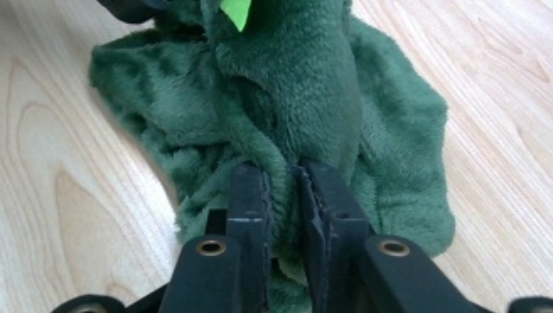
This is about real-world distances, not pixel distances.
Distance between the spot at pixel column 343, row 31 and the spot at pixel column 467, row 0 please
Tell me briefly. Straight line: 21.8 cm.
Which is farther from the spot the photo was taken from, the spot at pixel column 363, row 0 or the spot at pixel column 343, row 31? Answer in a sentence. The spot at pixel column 363, row 0 is more distant.
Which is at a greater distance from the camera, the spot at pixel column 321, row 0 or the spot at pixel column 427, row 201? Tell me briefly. Looks like the spot at pixel column 427, row 201.
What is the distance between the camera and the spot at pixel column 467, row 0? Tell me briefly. Somewhere near 27.5 cm.
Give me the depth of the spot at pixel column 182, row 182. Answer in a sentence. It's about 15.4 cm away.
